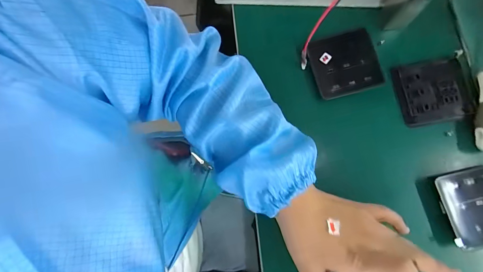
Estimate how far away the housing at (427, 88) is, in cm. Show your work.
Edge pixels: (397, 98), (466, 85)
Real size ≈ 8.9 cm
Size in pixels = √((466 - 397)² + (98 - 85)²) = 70 px
Focal length ≈ 270 px
Distance = focal length · real size / size in pixels = 270 · 8.9 / 70 = 34.3 cm
